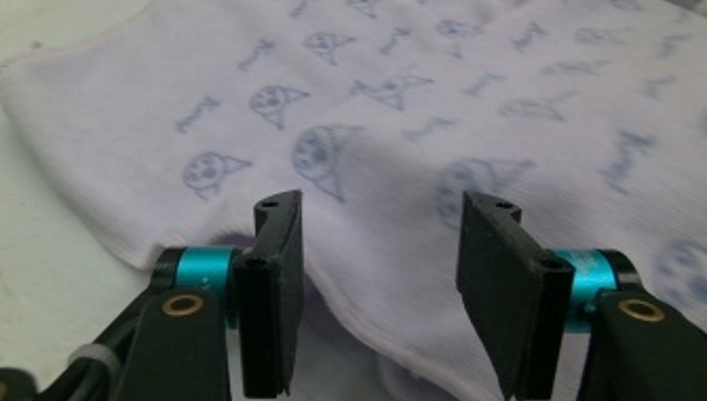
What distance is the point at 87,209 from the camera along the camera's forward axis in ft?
0.617

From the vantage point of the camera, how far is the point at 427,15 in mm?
295

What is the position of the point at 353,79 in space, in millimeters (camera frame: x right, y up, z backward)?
(0, 66, -250)

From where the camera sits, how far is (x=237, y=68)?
0.248m

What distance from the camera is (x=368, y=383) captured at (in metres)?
0.158

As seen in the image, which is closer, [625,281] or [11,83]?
[625,281]

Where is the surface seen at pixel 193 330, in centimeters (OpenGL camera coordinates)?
(-2.3, -1.8, -6.3)

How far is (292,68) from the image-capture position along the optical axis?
25.2 cm

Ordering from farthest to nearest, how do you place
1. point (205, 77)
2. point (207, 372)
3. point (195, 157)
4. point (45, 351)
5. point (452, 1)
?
point (452, 1) → point (205, 77) → point (195, 157) → point (45, 351) → point (207, 372)

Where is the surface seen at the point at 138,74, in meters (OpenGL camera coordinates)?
(-0.114, 0.066, -0.237)

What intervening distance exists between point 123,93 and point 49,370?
0.449 feet

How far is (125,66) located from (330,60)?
0.111 metres

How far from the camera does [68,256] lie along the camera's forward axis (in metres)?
0.176

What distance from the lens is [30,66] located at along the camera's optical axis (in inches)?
8.67

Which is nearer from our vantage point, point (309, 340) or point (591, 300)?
point (591, 300)

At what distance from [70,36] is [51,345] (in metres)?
0.182

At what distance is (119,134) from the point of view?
0.213 meters

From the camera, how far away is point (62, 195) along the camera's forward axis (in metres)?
0.192

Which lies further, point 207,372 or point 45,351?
point 45,351

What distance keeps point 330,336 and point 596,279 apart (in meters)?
0.107

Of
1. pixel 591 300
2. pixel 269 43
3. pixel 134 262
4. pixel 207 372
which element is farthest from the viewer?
pixel 269 43

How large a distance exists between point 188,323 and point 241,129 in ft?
0.553

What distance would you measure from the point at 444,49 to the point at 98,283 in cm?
21.1
